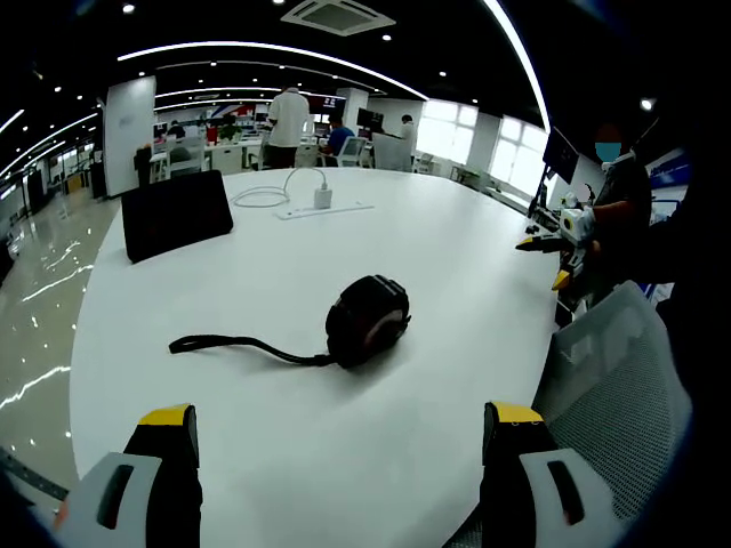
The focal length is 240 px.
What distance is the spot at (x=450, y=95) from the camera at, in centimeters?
Roughly 419.8 centimeters
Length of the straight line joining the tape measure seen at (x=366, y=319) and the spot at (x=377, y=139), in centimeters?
Roughly 167.0 centimeters
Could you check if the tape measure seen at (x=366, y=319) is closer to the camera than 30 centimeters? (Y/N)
Y
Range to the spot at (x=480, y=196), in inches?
Roughly 56.7 inches
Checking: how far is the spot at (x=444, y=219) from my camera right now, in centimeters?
Roughly 74.5 centimeters
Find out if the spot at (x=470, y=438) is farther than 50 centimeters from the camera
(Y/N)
N
